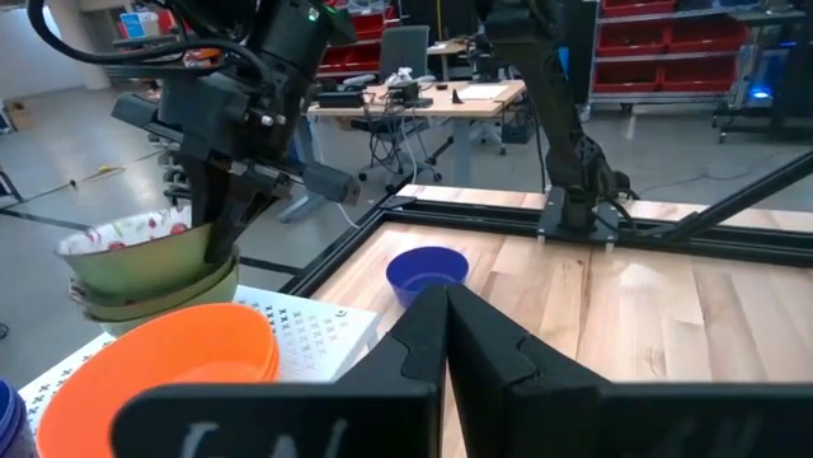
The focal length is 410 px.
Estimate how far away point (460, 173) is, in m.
2.814
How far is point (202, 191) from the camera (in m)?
0.300
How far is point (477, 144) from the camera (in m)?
4.017
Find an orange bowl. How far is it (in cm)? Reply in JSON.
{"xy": [207, 344], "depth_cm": 28.4}
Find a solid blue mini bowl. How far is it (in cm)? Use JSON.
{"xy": [424, 266], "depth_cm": 65.3}
